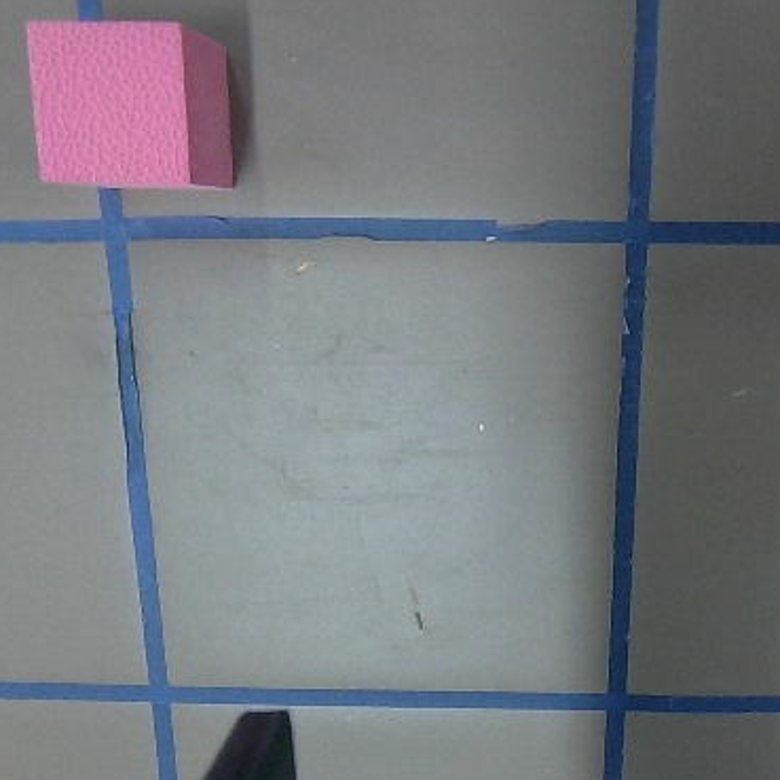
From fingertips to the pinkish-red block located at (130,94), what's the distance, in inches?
13.1

